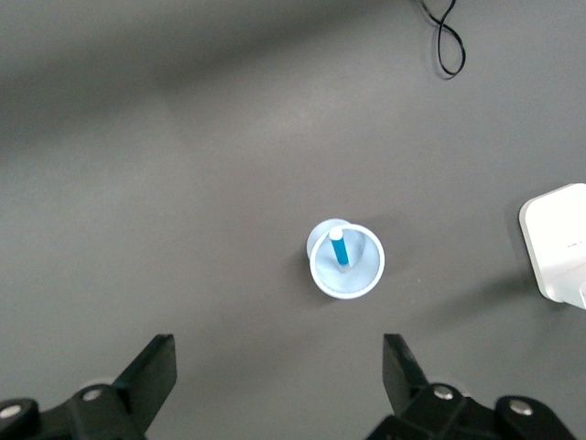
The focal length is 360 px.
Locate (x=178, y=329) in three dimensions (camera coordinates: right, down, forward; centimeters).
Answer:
(-17.1, 15.8, 51.5)

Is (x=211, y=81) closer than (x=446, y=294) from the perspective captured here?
Yes

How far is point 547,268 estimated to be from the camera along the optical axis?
0.535 meters

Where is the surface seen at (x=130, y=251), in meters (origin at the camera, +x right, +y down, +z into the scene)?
(-0.233, 0.043, 0.497)

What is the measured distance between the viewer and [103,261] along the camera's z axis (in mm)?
496

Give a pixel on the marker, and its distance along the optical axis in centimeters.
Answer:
[338, 248], 43.3 centimeters

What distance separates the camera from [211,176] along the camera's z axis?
496mm

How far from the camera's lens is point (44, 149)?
0.474m

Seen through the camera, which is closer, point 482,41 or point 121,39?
point 121,39

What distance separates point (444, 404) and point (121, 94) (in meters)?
0.517

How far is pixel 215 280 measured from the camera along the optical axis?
1.678ft

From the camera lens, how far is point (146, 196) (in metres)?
0.491

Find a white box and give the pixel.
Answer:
[558, 242]

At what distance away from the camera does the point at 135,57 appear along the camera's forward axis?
47.2 centimetres

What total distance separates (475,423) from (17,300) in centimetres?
59.3

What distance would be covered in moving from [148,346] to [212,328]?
402 millimetres

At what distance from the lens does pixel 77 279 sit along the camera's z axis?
0.495 meters

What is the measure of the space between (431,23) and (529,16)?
0.147m
